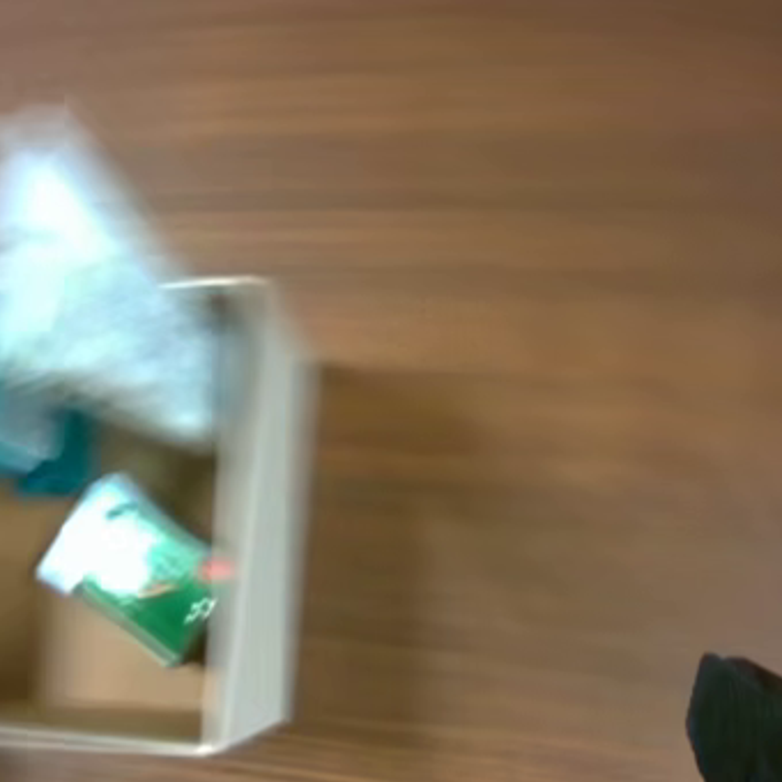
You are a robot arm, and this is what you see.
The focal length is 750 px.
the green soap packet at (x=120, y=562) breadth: 0.053 m.
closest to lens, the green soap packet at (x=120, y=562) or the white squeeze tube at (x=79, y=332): The white squeeze tube.
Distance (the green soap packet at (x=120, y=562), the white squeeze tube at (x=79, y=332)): 0.169 m.
